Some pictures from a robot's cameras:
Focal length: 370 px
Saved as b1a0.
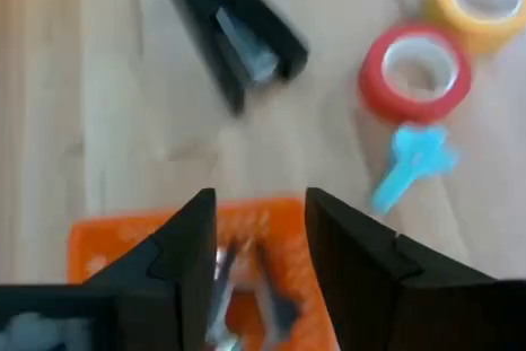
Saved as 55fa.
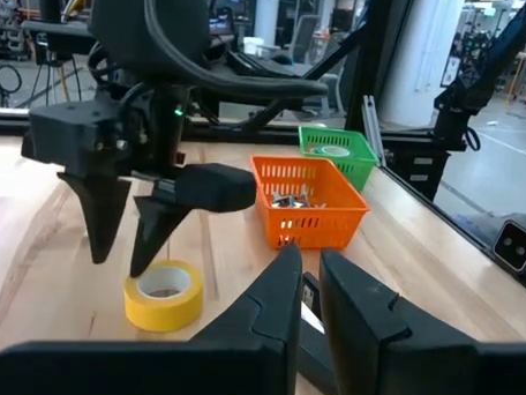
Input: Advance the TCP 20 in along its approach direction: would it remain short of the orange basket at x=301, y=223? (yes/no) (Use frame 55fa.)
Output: no
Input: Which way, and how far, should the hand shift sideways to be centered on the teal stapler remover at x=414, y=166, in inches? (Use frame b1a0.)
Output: Estimate: 3.3 in right.
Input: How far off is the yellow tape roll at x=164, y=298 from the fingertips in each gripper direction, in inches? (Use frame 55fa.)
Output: The yellow tape roll at x=164, y=298 is 3.9 in left, 4.6 in down and 5.9 in forward.
